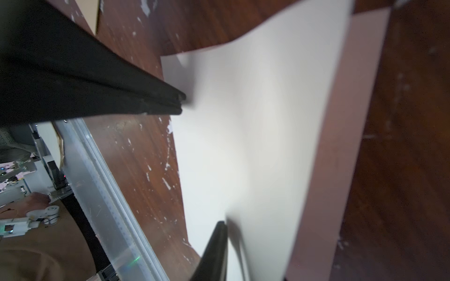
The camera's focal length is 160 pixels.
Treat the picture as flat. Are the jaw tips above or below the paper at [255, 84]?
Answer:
below
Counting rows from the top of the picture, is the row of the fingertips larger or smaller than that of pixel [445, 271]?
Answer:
smaller
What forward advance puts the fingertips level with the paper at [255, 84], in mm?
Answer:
8
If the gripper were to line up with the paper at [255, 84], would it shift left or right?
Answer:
right
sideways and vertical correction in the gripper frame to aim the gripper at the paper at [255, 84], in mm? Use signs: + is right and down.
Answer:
12, -78
